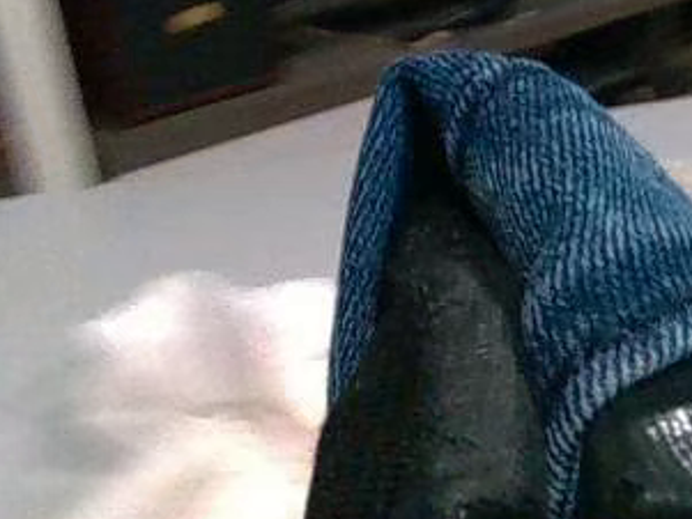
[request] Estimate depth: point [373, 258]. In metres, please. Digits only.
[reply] 0.09
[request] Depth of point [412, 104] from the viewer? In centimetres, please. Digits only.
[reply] 10
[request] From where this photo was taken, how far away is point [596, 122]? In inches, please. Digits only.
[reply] 3
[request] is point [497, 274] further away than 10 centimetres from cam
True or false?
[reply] False
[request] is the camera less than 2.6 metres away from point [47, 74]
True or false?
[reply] True
